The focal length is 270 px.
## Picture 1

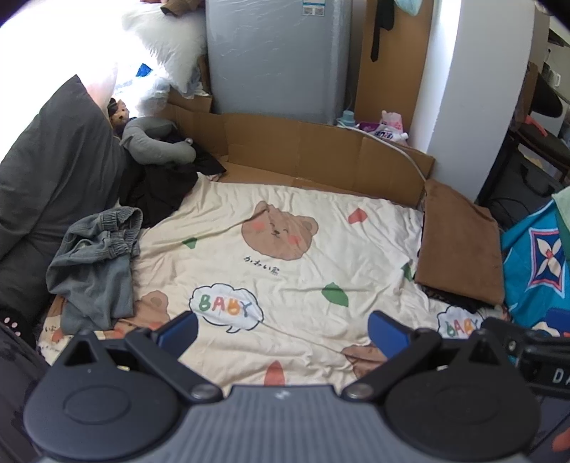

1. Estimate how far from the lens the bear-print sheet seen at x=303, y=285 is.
The bear-print sheet seen at x=303, y=285 sits about 62.9 centimeters away.
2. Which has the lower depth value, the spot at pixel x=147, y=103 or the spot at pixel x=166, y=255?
The spot at pixel x=166, y=255, it seems.
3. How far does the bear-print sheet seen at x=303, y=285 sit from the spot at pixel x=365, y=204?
About 37.3 centimeters.
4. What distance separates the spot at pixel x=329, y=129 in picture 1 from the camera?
It's roughly 77.1 centimeters from the lens.
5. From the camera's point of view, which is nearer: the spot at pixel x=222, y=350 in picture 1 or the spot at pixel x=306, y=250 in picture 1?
The spot at pixel x=222, y=350 in picture 1 is in front.
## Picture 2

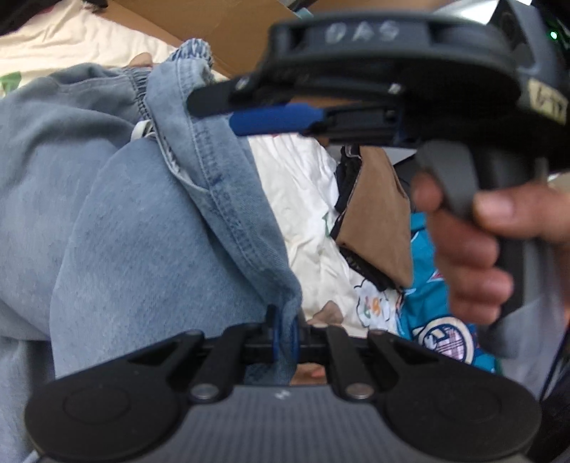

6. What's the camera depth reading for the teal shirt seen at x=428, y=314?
Looks like 62.2 centimeters.
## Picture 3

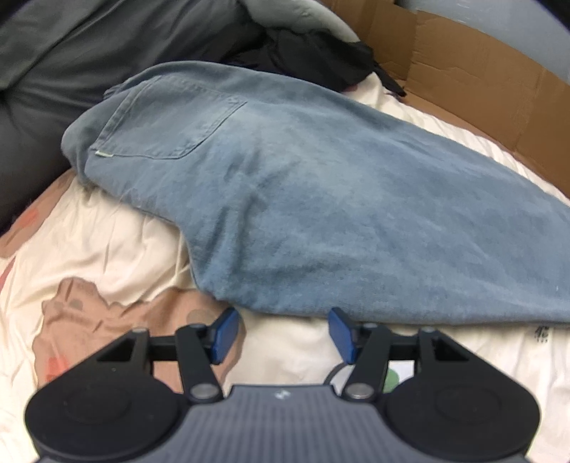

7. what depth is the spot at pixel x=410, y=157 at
It's 25.3 centimeters away.
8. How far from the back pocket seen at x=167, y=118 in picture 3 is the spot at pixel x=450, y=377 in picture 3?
33.9 centimeters
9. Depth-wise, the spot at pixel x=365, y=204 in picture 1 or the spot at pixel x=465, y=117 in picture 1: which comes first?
The spot at pixel x=465, y=117 in picture 1 is the nearer one.
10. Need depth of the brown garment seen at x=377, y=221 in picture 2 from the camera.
The brown garment seen at x=377, y=221 in picture 2 sits about 53.9 centimeters away.
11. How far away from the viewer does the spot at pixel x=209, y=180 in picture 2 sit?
The depth is 13.7 centimeters.
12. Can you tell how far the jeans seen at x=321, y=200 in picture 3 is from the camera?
20.6 centimeters, roughly.
